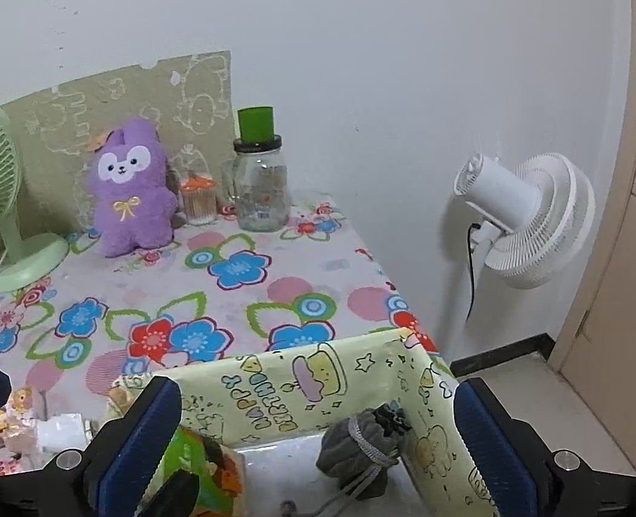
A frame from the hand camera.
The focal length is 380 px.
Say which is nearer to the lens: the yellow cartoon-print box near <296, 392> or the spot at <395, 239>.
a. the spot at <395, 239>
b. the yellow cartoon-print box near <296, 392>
b
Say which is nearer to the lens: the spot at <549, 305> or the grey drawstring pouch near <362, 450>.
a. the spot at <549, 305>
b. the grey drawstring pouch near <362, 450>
b
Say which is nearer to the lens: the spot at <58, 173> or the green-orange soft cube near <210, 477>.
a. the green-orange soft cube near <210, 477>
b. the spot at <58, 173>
a
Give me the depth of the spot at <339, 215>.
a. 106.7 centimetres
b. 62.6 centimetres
b
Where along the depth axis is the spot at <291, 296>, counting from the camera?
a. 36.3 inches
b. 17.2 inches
b
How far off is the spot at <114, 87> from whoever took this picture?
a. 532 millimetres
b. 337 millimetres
a
